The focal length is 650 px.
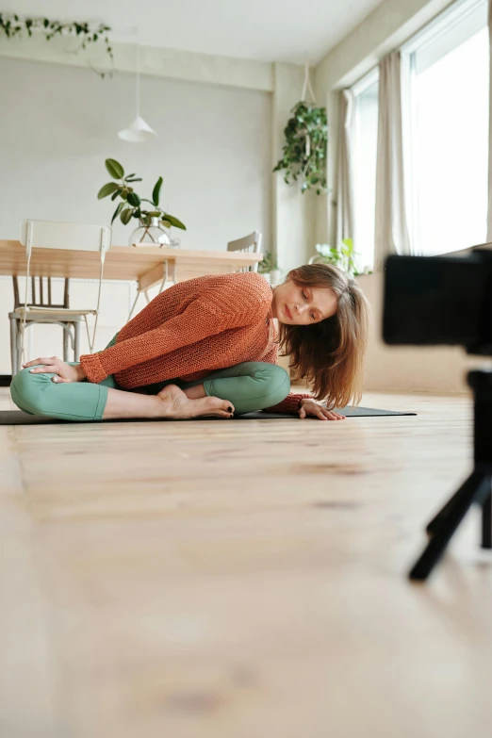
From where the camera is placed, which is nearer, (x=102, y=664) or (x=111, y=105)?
(x=102, y=664)

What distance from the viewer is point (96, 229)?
2852mm

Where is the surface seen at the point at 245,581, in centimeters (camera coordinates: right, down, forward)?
(0, 15, 46)

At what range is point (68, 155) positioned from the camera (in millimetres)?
5109

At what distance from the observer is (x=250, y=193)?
554 centimetres

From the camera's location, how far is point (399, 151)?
435cm

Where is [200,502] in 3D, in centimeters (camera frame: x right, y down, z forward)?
(-5, 15, 72)

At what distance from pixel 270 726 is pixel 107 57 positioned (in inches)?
221

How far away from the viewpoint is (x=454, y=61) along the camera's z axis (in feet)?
13.3

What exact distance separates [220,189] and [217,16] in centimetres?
130

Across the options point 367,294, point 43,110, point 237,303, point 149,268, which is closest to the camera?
point 237,303

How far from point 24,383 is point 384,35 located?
394 centimetres

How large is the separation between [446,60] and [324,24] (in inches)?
45.5

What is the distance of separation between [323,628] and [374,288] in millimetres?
3967

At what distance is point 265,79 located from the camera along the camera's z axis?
5.48m

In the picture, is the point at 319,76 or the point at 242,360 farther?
the point at 319,76

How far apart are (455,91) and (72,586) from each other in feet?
13.9

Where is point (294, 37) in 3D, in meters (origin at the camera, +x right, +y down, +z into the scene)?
(0.38, -2.59, 5.06)

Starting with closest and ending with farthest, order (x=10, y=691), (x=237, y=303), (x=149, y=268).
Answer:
(x=10, y=691), (x=237, y=303), (x=149, y=268)

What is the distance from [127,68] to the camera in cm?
516

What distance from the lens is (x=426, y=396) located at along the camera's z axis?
323 centimetres

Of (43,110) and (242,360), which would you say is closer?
(242,360)

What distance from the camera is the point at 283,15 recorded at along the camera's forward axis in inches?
187
